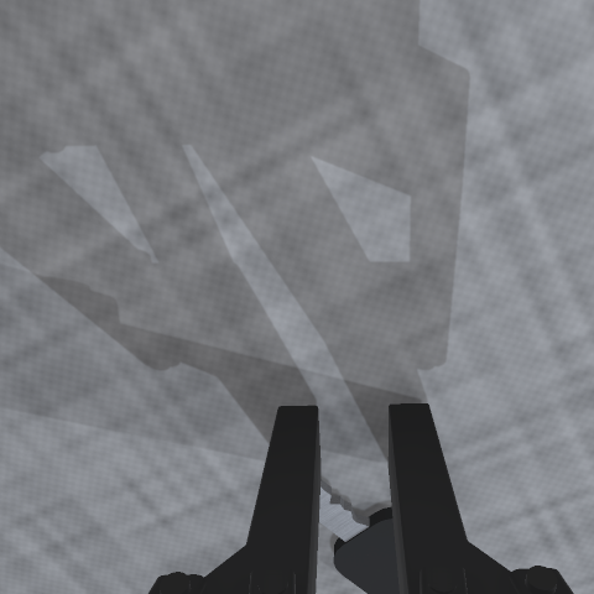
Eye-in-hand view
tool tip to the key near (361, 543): 3.2 centimeters
